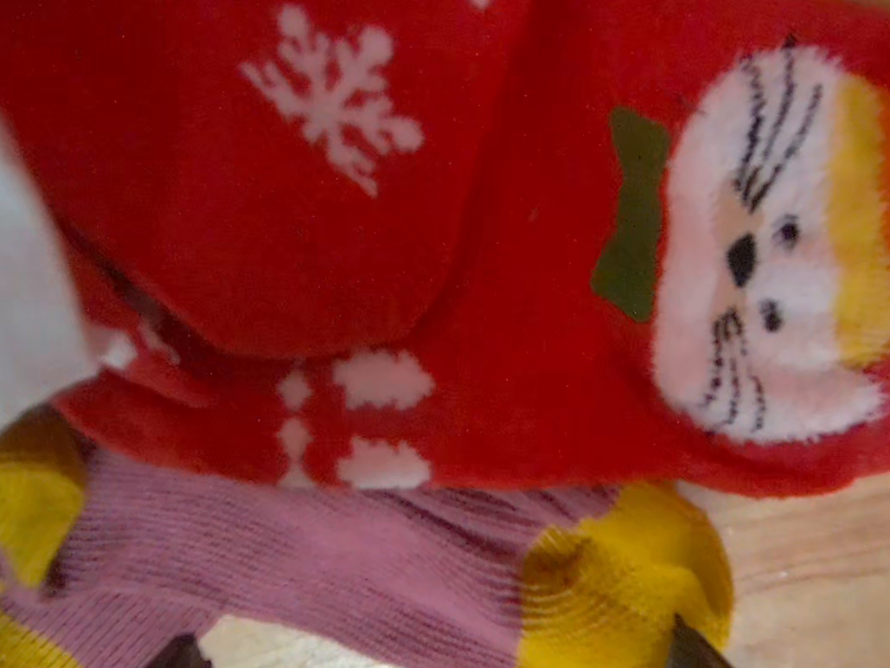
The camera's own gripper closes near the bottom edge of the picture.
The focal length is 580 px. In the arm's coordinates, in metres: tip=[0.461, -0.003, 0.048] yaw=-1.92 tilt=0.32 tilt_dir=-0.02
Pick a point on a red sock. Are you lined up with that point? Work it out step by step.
Red sock: at (718, 318)
Spot straight below the gripper: (453, 588)
Gap right in the image ≈ 0.046 m
Gap up in the image ≈ 0.052 m
Image right, in the arm's axes = (cos(yaw), sin(yaw)) = (cos(-1.92), sin(-1.92)) = (-0.342, -0.940)
Image up, in the arm's axes = (-sin(yaw), cos(yaw)) = (0.940, -0.342)
Move = gap right × image right + gap up × image up = 0.046 × (-0.342, -0.940) + 0.052 × (0.940, -0.342) = (0.033, -0.061) m
New position = tip + move = (0.461, -0.003) + (0.033, -0.061) = (0.494, -0.064) m
Length of the move = √(0.033² + (-0.061)²) = 0.069 m
Lined up (within 0.02 m)? 0.069 ≥ 0.02, so no
